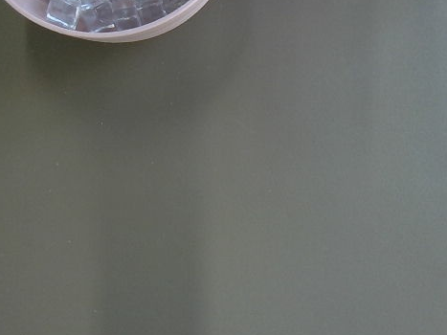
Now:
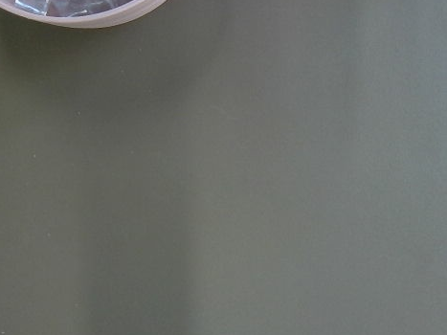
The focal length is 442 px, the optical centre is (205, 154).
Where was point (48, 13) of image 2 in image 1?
[77, 27]
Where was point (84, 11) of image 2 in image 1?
[112, 25]
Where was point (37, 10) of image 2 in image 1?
[67, 24]
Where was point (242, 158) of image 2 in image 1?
[260, 171]
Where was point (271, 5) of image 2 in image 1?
[291, 22]
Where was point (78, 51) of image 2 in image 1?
[103, 63]
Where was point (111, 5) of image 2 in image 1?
[138, 20]
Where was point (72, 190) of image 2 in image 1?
[93, 199]
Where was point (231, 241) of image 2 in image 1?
[247, 252]
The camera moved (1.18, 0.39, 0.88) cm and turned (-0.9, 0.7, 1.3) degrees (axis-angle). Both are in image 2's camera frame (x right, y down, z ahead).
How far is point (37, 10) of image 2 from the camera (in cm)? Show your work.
Match in image 1: (67, 24)
Lens distortion: small
With the camera's turn undone = (67, 24) rotated by (0.9, -0.7, -1.3) degrees = (57, 19)
Disparity in x = 57 - 37 = 20 px
Pixels from centre = 57 - 205 = -148 px
Depth = (focal length * move right - pixels from centre * move ahead) / disparity = (442 * 1.18 - (-148) * 0.88) / 20 = (521.56 - (-130.24)) / 20 = 651.8 / 20 = 32.6 cm
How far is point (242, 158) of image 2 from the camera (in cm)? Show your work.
Match in image 1: (260, 171)
Lens distortion: small
With the camera's turn undone = (260, 171) rotated by (0.9, -0.7, -1.3) degrees = (255, 163)
Disparity in x = 255 - 242 = 13 px
Pixels from centre = 255 - 205 = 50 px
Depth = (focal length * move right - pixels from centre * move ahead) / disparity = (442 * 1.18 - 50 * 0.88) / 13 = (521.56 - 44) / 13 = 477.56 / 13 = 36.7 cm
